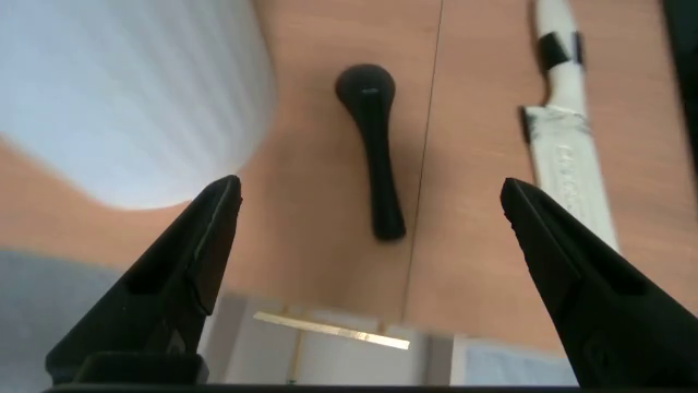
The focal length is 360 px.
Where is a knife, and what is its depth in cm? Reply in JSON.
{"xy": [565, 132], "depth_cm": 26.3}
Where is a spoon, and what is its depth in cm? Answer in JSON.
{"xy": [373, 153], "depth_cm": 25.0}
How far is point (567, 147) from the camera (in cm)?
25.8
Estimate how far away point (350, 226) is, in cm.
23.5
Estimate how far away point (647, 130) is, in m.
0.269
